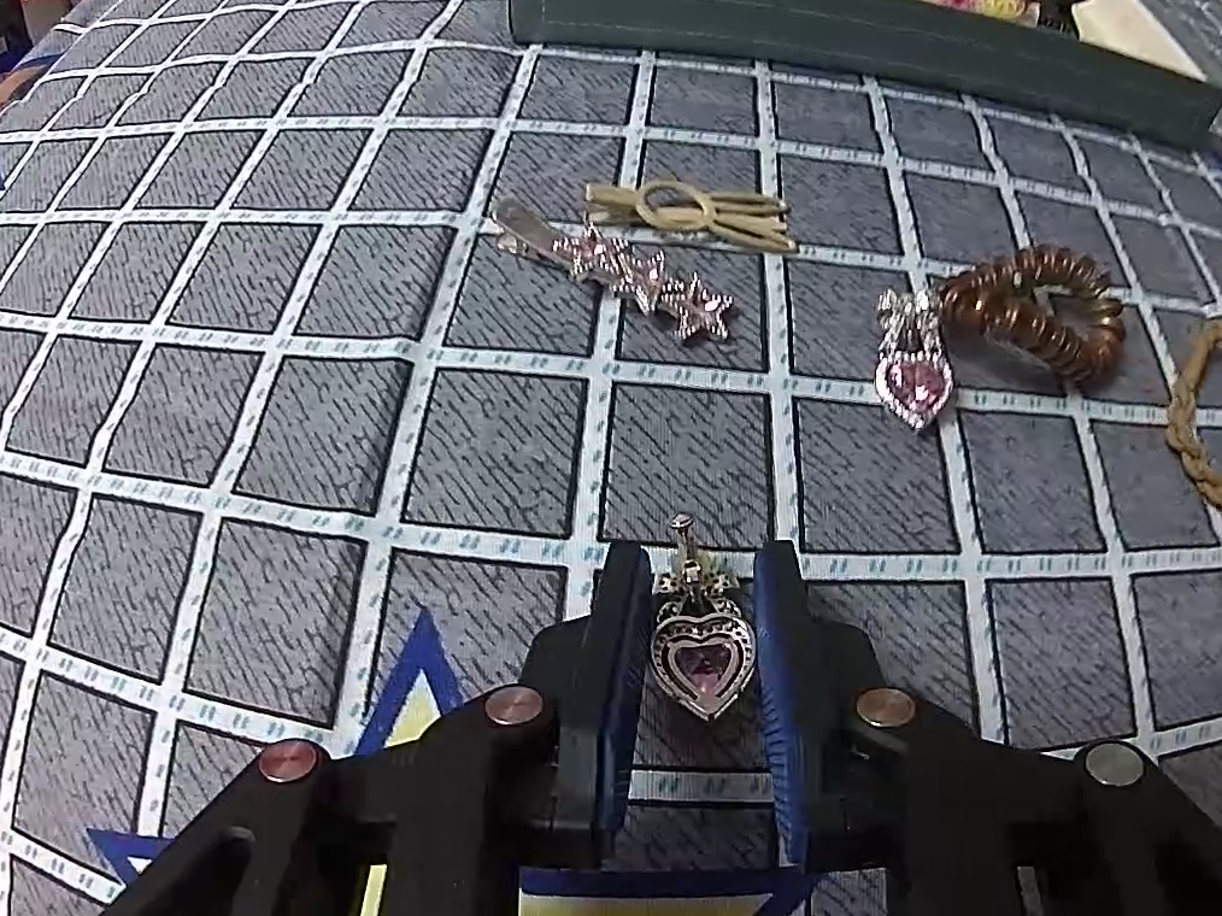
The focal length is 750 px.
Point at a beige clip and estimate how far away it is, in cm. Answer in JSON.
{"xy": [697, 213], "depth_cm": 19.3}
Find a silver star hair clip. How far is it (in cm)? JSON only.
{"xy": [624, 274], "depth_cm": 17.7}
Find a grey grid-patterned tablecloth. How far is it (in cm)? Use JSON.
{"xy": [215, 394], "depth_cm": 14.5}
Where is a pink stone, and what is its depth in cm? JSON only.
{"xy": [703, 653], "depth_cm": 12.5}
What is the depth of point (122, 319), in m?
0.15
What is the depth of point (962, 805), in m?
0.06
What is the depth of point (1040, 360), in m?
0.18
